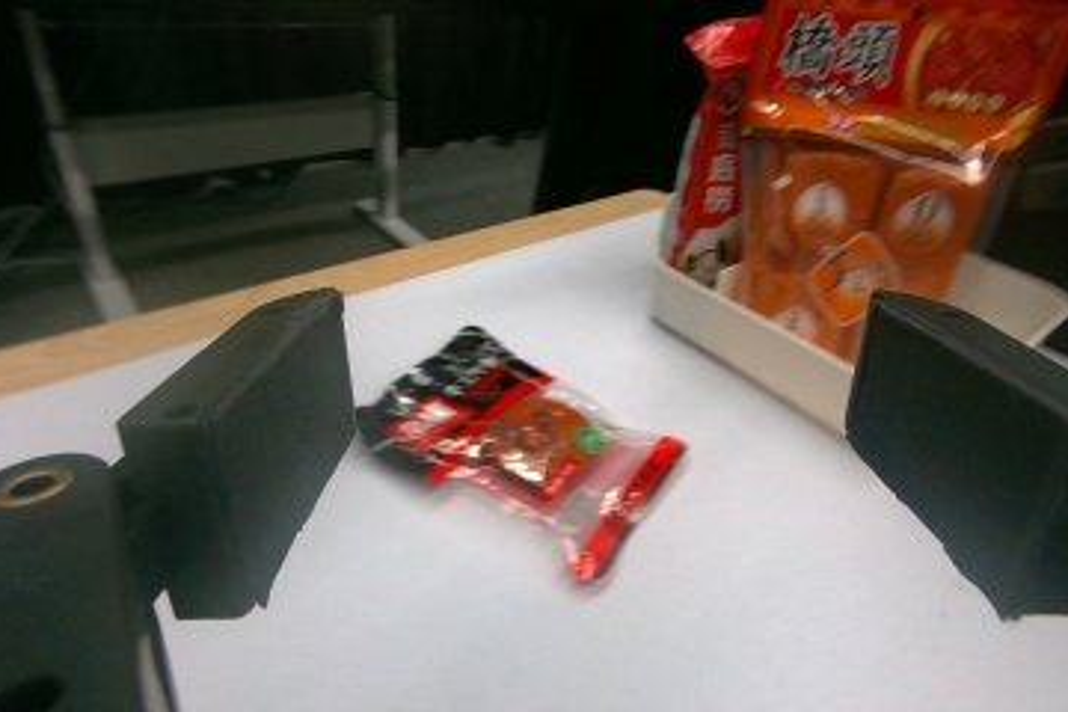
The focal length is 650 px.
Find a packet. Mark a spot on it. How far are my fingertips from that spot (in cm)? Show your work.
Where the fingertips would meet: pixel (591, 328), depth: about 10.8 cm
Packet: pixel (479, 422), depth: about 34.2 cm
Forward = object depth - fingertip depth = 34.2 - 10.8 = 23.4 cm
Right of the fingertips: about -4.9 cm
Down from the fingertips: about 4.0 cm
Distance = sqrt(forward^2 + right^2 + down^2) = sqrt(23.4^2 + (-4.9)^2 + 4.0^2) = 24.2 cm
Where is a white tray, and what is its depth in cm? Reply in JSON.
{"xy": [1001, 295], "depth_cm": 41.4}
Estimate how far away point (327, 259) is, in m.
1.796
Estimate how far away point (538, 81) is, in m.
2.654
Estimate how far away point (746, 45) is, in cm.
36.7
